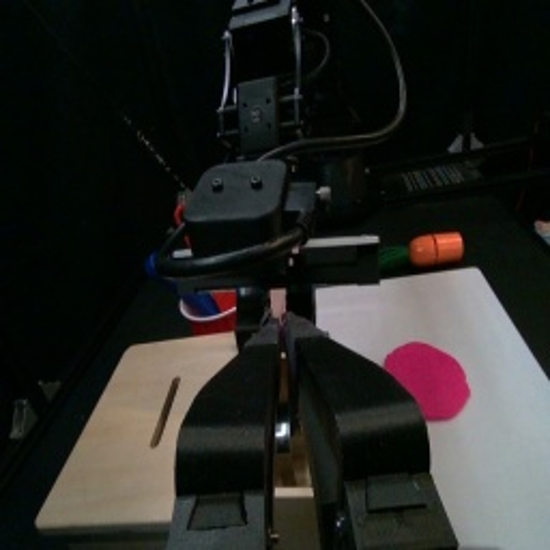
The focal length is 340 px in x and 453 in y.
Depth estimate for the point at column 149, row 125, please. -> about 90.1cm
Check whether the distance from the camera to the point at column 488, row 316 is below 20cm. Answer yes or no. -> no
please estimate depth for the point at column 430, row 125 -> about 90.1cm
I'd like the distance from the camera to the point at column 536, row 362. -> about 38.6cm
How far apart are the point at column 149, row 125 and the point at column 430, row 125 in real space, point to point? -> about 75.9cm
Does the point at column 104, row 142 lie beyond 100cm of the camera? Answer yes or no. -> no
